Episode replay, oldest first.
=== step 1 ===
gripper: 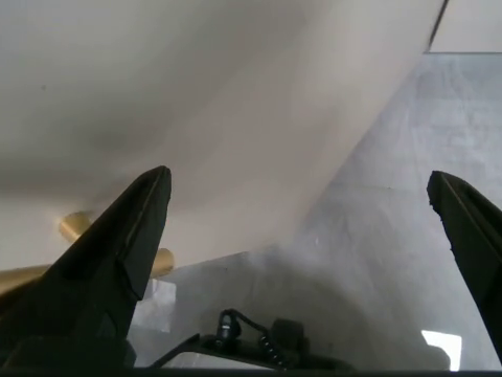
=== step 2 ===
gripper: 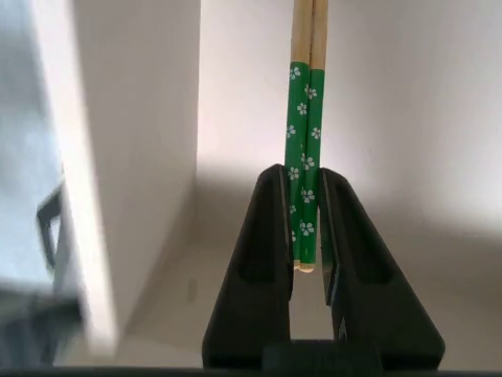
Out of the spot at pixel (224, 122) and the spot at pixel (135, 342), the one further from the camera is the spot at pixel (224, 122).
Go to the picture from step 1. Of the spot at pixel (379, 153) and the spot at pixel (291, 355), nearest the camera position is the spot at pixel (291, 355).
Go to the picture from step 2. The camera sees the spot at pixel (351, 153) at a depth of 28.8 cm.
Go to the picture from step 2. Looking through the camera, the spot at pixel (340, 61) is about 26.1 cm away.
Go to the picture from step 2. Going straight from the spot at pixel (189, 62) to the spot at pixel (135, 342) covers 20.7 cm.
